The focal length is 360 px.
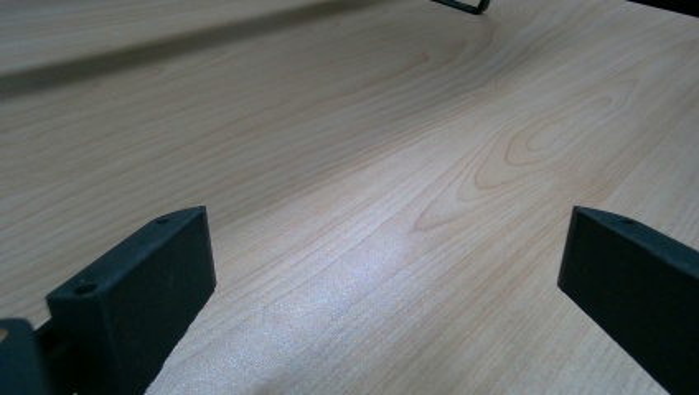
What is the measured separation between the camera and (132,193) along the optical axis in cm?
20.3

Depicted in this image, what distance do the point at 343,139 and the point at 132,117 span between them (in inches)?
6.40

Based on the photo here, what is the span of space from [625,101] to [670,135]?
5.7 cm

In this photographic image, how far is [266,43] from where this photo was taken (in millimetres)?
403

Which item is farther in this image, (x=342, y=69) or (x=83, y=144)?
(x=342, y=69)

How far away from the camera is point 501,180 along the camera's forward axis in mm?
220

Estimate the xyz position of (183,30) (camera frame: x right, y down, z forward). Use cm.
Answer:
(-20.1, -20.4, 43.1)

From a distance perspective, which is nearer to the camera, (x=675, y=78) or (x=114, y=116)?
(x=114, y=116)

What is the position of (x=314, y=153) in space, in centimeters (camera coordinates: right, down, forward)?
(-2.4, -2.9, 23.8)

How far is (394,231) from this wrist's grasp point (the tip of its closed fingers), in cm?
7.3

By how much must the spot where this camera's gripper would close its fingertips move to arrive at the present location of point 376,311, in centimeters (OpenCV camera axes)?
(0.2, 4.0, 3.6)

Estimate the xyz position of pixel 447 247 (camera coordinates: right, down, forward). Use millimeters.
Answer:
(48, 25, 177)

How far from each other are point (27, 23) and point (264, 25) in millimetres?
282

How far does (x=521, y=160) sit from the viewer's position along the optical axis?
23.7cm

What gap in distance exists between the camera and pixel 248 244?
0.18m

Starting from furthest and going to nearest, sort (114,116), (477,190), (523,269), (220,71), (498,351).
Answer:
(220,71) → (114,116) → (477,190) → (523,269) → (498,351)

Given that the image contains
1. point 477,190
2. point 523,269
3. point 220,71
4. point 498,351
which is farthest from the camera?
point 220,71

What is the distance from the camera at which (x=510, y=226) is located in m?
0.19

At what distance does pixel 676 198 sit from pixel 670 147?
2.60 inches

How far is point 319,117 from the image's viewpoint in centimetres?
27.6

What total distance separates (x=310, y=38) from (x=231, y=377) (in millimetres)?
386

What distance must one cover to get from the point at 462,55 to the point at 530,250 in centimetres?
28.2

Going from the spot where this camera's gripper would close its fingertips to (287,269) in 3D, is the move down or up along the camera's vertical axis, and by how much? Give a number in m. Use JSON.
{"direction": "down", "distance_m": 0.025}

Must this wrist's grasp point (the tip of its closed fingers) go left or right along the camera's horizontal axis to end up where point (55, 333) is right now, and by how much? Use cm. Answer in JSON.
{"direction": "left", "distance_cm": 5.8}

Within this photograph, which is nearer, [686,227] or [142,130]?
[686,227]

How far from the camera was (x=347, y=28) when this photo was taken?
0.45 metres

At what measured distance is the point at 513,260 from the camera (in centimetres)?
17.1
